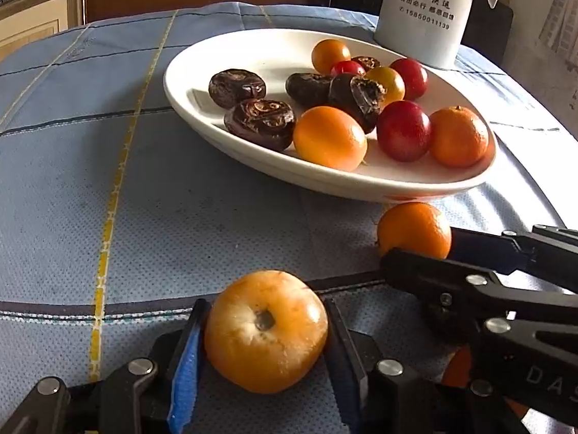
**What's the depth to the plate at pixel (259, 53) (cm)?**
27.4 centimetres.

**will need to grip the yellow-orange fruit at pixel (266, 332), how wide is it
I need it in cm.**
4.1 centimetres.

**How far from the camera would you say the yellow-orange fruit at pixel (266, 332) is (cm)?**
9.4 centimetres.

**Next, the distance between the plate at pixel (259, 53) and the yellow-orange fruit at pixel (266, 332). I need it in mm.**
273 millimetres.

